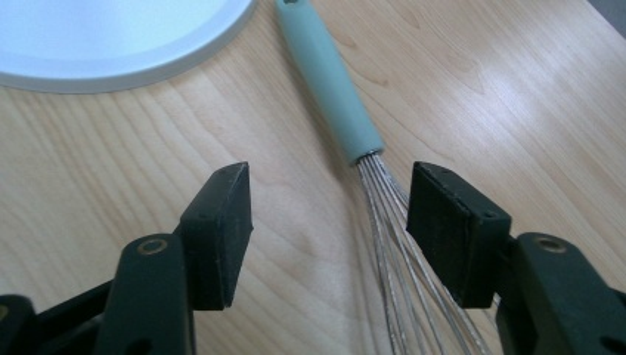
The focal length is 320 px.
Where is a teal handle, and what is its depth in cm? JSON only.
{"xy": [307, 36], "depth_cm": 18.3}
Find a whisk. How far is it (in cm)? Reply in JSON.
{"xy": [431, 327], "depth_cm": 17.1}
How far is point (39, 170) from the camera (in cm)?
14.7
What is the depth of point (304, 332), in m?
0.154
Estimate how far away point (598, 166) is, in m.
0.238
